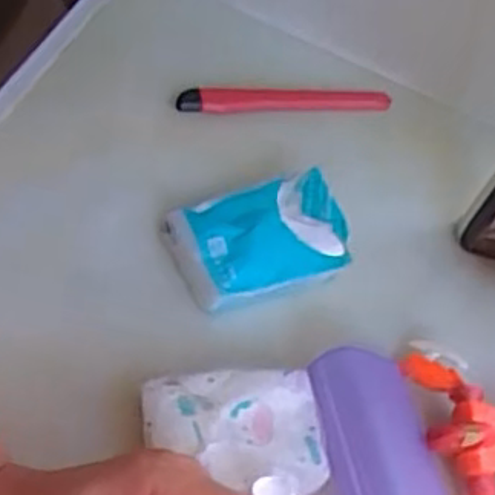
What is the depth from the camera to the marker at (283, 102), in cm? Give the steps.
Edge pixels: (175, 99), (392, 101)
Real span across the line of sight: about 11.9 cm
Span in the image = sqrt((392 - 175)^2 + (101 - 99)^2) = 217 px
Focal length: about 890 px
Depth = focal length * real span / span in the image = 890 * 11.9 / 217 = 48.8 cm
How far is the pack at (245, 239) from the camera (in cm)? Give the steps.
Edge pixels: (175, 262), (343, 211)
Real span across the line of sight: about 8.5 cm
Span in the image = sqrt((343 - 175)^2 + (262 - 211)^2) = 176 px
Depth = focal length * real span / span in the image = 890 * 8.5 / 176 = 43.0 cm
